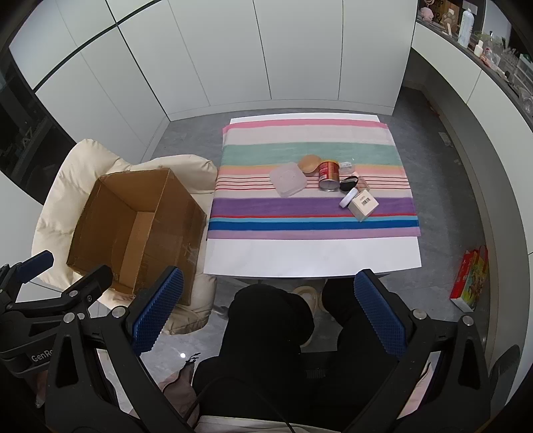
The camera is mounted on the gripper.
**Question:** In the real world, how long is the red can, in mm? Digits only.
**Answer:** 80

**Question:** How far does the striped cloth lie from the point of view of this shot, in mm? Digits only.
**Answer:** 526

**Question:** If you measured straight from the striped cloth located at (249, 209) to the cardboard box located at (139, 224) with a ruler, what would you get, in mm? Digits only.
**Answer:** 398

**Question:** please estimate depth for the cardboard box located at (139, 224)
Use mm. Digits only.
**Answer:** 601

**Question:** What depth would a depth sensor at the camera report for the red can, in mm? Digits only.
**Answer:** 486

